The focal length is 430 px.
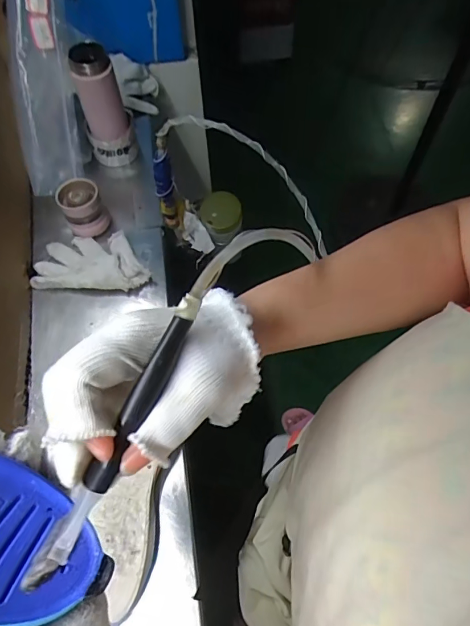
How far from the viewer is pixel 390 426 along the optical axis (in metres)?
0.23

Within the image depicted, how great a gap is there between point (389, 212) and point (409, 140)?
2.140ft

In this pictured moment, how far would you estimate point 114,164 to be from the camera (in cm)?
83.0

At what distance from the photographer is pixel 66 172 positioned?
798 millimetres

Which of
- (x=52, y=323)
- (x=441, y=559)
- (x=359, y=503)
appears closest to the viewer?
(x=441, y=559)

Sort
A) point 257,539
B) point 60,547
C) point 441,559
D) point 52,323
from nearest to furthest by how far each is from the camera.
point 441,559
point 60,547
point 257,539
point 52,323

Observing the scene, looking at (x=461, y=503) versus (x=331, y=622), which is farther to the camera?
(x=331, y=622)

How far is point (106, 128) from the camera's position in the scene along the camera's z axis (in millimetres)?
761

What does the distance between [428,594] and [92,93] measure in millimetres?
767

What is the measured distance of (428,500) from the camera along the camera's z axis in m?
0.19

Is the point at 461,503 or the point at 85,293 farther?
the point at 85,293

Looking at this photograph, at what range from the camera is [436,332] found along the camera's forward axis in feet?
0.76

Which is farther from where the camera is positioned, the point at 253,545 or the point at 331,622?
the point at 253,545

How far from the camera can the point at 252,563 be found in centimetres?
39.9

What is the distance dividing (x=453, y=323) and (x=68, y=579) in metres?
0.25

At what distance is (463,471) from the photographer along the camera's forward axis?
0.607 ft

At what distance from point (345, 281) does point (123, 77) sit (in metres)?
0.79

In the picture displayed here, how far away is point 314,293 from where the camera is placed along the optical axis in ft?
0.94

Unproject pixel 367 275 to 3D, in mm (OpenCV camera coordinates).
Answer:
(90, -24, 296)

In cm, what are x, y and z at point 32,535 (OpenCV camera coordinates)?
(-11.4, 12.6, 23.5)

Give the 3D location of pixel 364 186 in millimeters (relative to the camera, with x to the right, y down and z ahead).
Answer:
(480, -460, 1650)

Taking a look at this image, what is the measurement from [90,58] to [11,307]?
0.39 metres

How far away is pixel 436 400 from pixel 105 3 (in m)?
0.96
